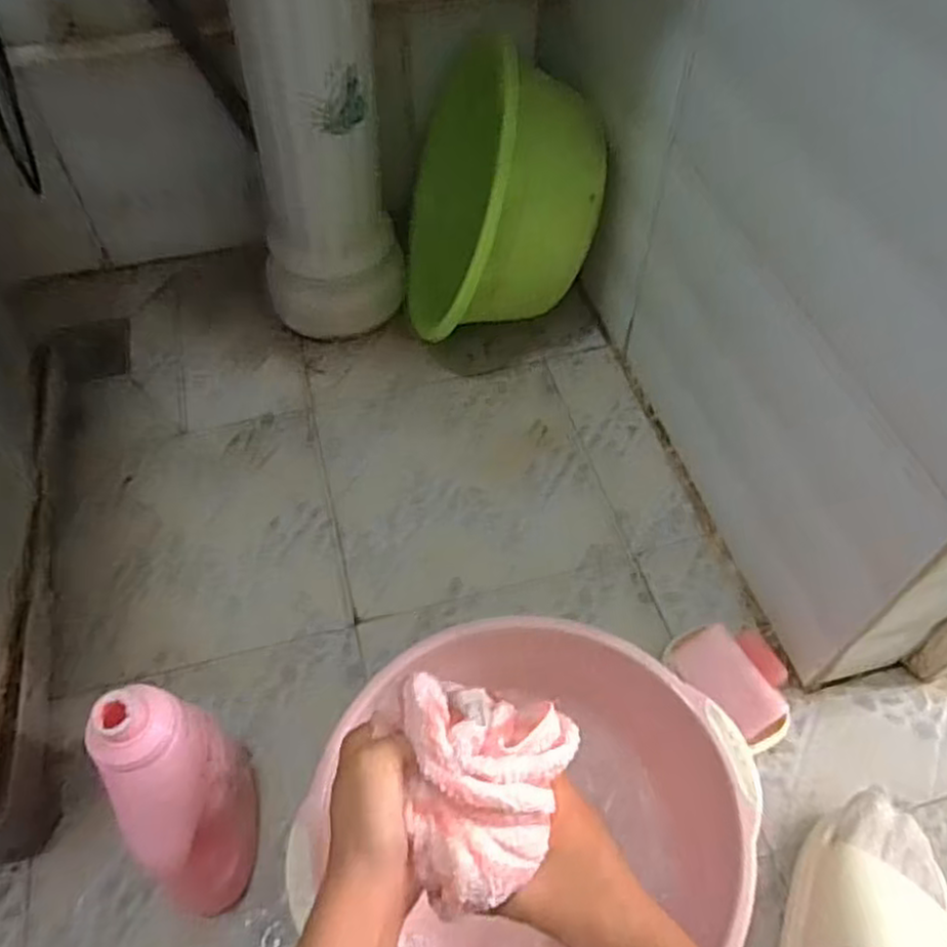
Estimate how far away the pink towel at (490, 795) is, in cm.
38.6
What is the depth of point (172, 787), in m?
0.53
